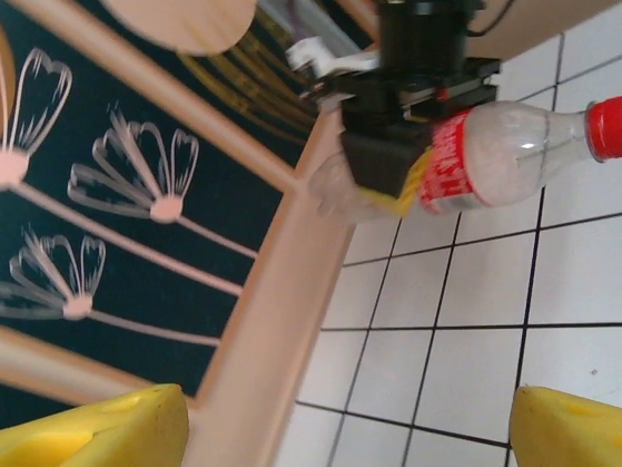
In the picture, if the cap at (614,119) slid a little to the right, would the sideways gap between the cap at (614,119) and the red-capped bottle at (497,151) widen? Return JSON.

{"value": "yes"}

Starting above the red-capped bottle at (497,151), does the gripper need to move right in the image to reach the cap at (614,119)? Return JSON.

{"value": "yes"}

